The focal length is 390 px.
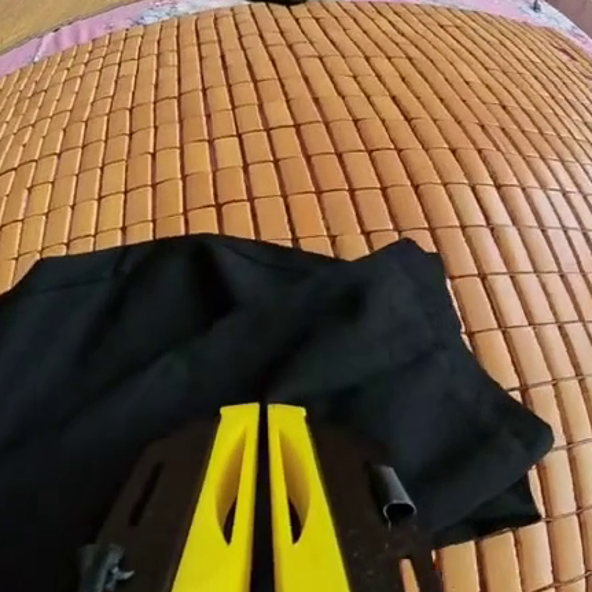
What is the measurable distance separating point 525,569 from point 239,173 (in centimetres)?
29.7

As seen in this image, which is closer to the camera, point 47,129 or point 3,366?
point 3,366

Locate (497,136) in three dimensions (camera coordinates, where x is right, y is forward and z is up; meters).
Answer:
(0.171, 0.306, 0.144)

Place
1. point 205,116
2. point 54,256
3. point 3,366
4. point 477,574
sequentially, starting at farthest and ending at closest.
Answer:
point 205,116, point 54,256, point 3,366, point 477,574

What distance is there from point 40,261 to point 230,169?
145mm

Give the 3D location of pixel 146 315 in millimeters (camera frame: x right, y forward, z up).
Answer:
(-85, 212, -8)

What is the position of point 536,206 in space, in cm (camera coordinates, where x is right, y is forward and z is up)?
(17.8, 26.6, 7.6)

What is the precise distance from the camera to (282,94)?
0.32m

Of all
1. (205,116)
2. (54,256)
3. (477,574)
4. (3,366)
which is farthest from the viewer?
(205,116)

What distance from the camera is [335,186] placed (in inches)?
10.40

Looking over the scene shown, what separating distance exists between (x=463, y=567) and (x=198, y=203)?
0.871 ft

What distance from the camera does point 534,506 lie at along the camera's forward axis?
161 millimetres

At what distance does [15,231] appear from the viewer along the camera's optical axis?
259 mm

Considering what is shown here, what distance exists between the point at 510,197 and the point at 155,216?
25.1 cm

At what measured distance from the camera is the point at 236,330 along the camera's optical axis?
0.663ft

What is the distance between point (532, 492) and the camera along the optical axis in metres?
0.17

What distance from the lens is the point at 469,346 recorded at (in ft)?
0.68

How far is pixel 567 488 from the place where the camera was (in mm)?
167

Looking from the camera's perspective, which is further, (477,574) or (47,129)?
(47,129)

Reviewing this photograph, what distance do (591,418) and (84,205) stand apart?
1.200 feet

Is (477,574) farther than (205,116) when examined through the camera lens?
No

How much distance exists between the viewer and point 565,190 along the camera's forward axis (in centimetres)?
28.0

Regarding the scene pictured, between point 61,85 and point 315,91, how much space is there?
0.29 metres
